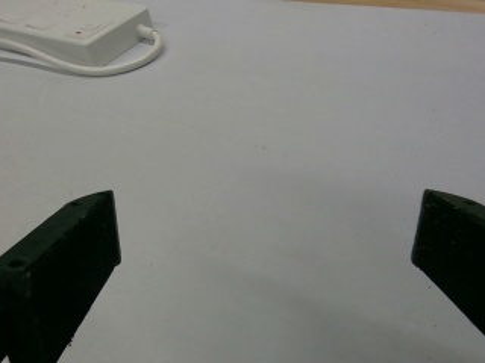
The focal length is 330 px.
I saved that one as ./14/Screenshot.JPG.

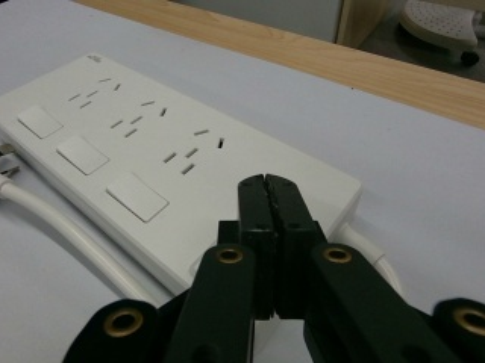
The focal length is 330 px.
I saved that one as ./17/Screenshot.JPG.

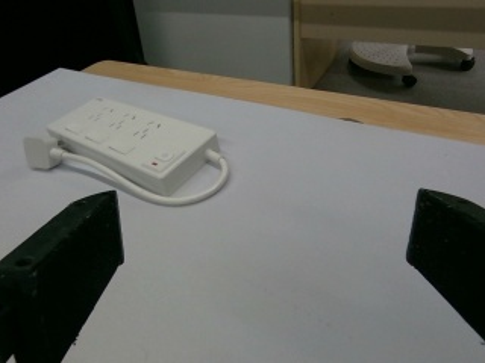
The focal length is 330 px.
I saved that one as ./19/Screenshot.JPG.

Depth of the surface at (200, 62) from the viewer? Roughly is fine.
68 inches.
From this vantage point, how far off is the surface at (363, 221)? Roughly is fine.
11 inches.
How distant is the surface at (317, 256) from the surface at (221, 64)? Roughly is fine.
62 inches.
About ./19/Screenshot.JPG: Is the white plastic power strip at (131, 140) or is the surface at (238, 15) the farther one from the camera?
The surface at (238, 15).
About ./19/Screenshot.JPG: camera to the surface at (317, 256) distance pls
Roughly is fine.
10 inches.
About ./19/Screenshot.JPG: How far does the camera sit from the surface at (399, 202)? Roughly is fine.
11 inches.
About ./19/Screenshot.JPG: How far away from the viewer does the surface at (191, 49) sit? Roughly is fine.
67 inches.
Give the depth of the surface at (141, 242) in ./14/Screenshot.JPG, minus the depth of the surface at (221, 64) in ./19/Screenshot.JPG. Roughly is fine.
-59 inches.
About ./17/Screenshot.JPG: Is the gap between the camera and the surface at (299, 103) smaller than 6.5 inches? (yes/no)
No.
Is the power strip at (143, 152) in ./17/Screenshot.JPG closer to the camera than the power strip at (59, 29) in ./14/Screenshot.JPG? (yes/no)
Yes.
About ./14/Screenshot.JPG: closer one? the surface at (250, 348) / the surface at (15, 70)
The surface at (250, 348).
